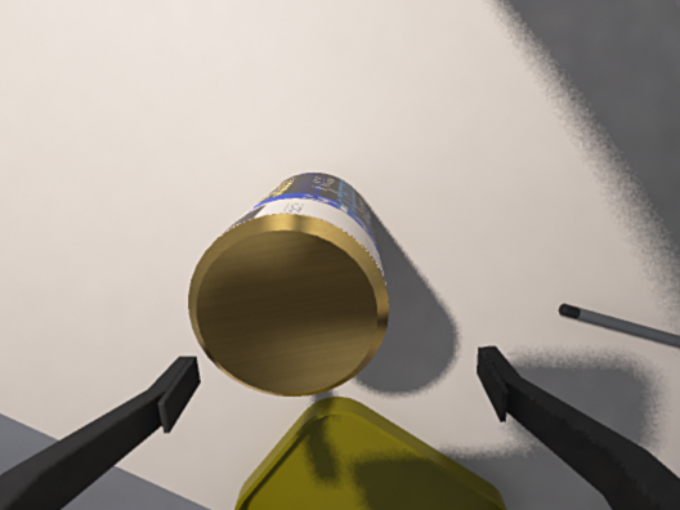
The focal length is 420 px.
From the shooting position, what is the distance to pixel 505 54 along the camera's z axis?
0.221m

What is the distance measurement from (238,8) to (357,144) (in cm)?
9.1

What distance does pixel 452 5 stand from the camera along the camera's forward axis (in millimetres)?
215

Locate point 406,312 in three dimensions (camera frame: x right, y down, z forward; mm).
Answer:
(43, 37, 268)

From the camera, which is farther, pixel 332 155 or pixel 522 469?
pixel 522 469

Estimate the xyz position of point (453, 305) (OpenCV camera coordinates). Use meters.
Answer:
(0.074, 0.033, 0.266)

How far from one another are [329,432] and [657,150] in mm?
273

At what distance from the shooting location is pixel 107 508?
128.7cm

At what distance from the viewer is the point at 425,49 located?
0.221 metres

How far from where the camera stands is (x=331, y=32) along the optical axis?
22.1 cm

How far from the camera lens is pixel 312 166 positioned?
9.51 inches

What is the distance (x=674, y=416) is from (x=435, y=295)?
0.666 ft

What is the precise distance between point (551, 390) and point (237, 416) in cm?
21.9

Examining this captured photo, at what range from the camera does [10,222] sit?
10.08 inches

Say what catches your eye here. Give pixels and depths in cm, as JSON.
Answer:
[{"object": "tray", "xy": [365, 491], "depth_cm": 30.9}, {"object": "pen", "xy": [629, 327], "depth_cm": 25.9}, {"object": "can", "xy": [292, 290], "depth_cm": 13.3}]

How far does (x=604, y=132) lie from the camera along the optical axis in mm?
231
